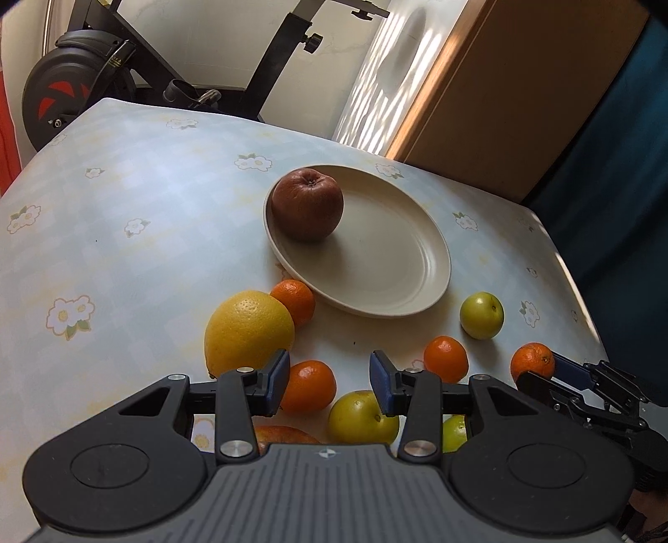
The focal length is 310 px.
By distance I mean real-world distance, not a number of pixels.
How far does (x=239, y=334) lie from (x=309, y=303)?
0.223 feet

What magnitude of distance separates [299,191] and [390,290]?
0.410 ft

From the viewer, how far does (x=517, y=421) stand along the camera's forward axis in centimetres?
6.3

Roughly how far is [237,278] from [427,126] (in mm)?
409

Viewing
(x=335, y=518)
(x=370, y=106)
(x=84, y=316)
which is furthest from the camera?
(x=370, y=106)

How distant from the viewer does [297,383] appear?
0.187 m

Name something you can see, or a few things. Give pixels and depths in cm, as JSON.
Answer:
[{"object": "small mandarin", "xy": [309, 386], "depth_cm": 18.7}, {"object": "yellow grapefruit", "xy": [249, 330], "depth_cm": 17.3}, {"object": "green apple", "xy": [361, 418], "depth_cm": 17.4}]

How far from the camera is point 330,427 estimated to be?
18.4cm

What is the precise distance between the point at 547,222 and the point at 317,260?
610 millimetres

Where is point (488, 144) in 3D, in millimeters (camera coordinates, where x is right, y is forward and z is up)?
(284, 478, 250)

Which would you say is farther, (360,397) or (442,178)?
(442,178)

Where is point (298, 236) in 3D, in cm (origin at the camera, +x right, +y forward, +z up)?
(-3.0, 27.3, 4.0)

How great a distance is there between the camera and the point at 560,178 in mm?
521

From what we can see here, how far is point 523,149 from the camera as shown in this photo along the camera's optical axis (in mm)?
482

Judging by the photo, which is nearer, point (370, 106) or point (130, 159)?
point (130, 159)

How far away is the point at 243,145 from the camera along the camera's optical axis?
1.196 feet

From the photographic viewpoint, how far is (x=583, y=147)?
44.5 centimetres

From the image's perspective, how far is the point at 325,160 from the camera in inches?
15.79
